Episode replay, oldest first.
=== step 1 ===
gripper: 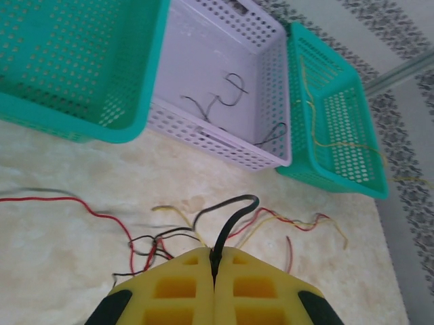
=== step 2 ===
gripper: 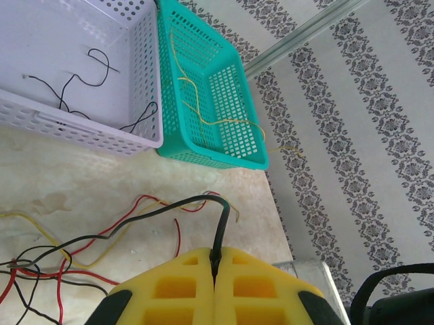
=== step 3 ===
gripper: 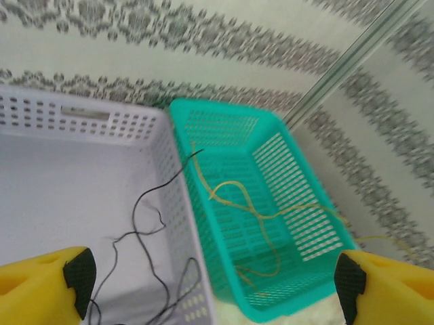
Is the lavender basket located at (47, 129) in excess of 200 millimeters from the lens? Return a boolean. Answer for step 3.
true

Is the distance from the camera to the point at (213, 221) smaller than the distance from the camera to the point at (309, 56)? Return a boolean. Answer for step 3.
true

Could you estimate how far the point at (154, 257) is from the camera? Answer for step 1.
~331 millimeters

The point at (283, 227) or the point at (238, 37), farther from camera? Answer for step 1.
the point at (238, 37)

